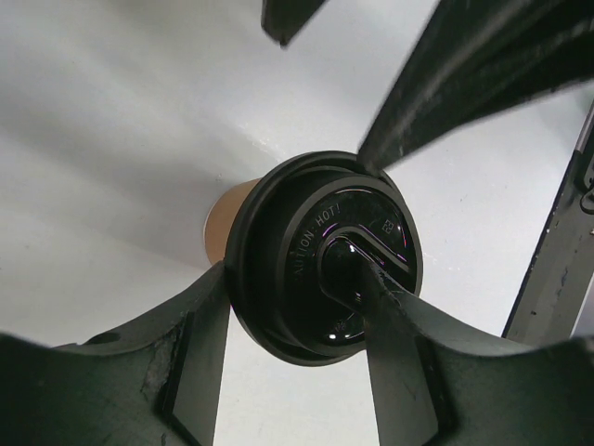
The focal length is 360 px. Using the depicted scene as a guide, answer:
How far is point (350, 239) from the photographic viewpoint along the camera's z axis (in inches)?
5.59

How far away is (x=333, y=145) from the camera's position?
251mm

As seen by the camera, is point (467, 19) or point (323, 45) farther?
point (323, 45)

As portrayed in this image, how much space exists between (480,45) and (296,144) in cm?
16.2

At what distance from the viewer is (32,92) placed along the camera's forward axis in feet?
0.552

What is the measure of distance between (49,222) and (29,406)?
0.166m

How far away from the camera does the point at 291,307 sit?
5.12 inches

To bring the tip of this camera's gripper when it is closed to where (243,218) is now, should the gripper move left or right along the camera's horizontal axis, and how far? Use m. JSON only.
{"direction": "left", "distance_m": 0.019}

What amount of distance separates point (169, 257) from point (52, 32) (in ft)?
0.402

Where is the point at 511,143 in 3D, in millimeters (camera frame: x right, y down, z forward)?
(204, -79, 346)

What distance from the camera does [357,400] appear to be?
0.944 ft

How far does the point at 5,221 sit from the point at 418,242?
0.191 meters

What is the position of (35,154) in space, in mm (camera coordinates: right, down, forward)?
(-126, -34, 171)

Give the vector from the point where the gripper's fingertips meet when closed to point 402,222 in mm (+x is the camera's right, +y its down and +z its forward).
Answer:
(45, -19, 5)

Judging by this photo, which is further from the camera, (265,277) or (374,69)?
(374,69)

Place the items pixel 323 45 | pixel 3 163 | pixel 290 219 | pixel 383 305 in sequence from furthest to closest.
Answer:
pixel 323 45 > pixel 3 163 > pixel 290 219 > pixel 383 305

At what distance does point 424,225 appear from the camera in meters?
0.302

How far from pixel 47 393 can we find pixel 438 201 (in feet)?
0.999

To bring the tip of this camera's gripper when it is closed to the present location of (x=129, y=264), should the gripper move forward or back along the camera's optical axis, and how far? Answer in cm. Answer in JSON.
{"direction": "forward", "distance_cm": 4.8}

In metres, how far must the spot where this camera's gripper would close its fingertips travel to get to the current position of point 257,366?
0.122

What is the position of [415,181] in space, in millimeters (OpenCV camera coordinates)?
(93, -36, 291)

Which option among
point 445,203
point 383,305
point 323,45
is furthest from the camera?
point 445,203

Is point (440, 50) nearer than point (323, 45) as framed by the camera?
Yes

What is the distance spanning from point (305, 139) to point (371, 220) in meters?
0.112

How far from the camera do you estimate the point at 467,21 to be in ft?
0.252

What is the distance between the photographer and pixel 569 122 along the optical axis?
0.388 meters

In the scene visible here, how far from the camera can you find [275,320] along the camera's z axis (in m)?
0.132
